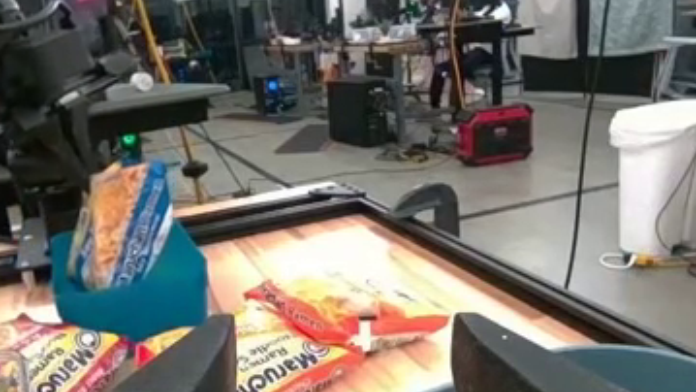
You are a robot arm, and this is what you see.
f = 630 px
Please compute the straight-line distance between the surface at <59, 113> and the surface at <487, 226>. Measure in meters. Roughly is fine. Answer in JSON.
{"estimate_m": 2.8}
Report the depth value at the surface at <411, 311>. Measure in meters. Roughly is fine. Answer in JSON.
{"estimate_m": 0.5}
Using depth, how far is the surface at <411, 311> from the surface at <375, 136> (meters)? Roughly is fine. Answer in JSON.
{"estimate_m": 4.4}
Check if the surface at <665, 371> is closer to camera than the surface at <683, 80>. Answer in JSON.
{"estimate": true}
